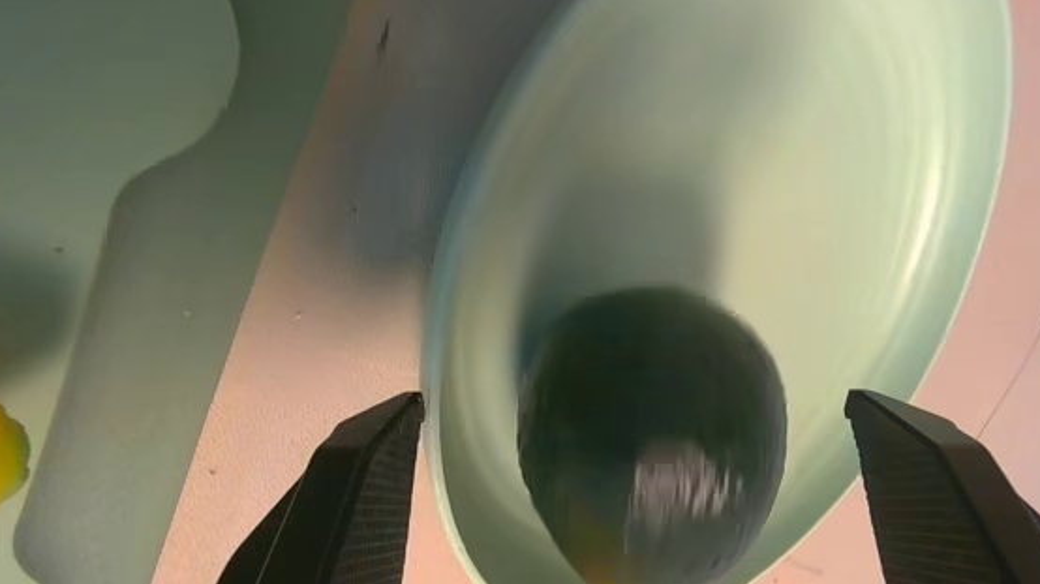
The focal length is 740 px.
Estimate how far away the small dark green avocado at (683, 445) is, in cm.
15.9
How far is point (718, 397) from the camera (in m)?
0.148
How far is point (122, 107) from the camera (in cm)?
10.7
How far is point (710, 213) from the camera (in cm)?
18.3
